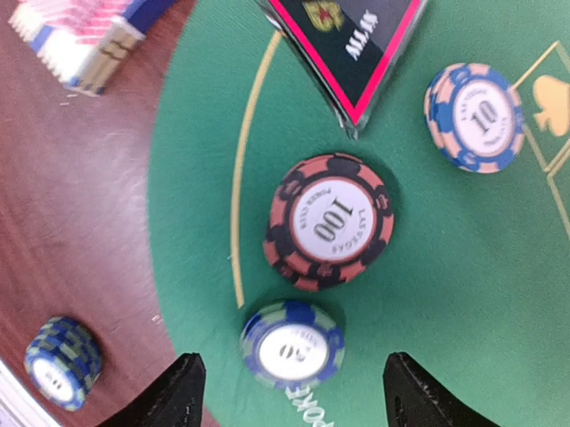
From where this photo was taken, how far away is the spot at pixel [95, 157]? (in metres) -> 0.109m
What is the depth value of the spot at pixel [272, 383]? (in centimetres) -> 11.2cm
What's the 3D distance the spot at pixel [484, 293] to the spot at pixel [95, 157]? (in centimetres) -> 18.1cm
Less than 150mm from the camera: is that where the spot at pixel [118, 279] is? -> Yes
